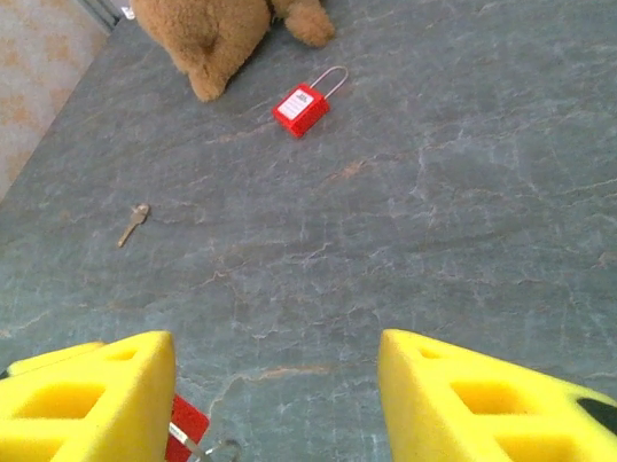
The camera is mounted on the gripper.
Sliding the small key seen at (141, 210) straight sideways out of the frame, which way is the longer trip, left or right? right
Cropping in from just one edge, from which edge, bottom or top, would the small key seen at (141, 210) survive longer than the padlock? top
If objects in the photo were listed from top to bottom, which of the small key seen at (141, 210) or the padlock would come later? the small key
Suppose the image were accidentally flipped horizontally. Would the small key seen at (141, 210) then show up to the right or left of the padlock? right
